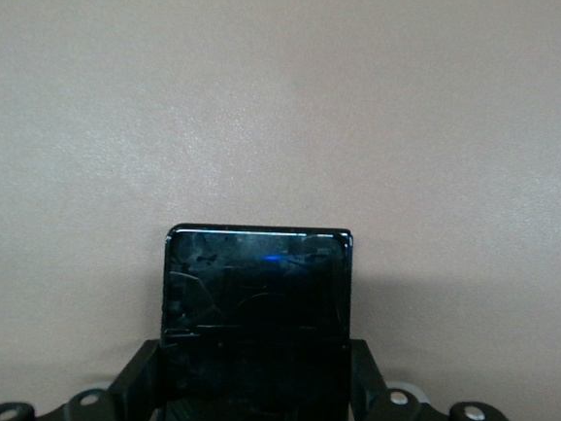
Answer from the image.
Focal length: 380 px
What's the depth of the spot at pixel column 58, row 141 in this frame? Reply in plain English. Looks like 5.9 in.
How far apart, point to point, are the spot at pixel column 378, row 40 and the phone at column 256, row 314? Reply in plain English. I'd say 4.9 in.
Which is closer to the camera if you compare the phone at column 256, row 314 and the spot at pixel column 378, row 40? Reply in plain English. The phone at column 256, row 314, I think.
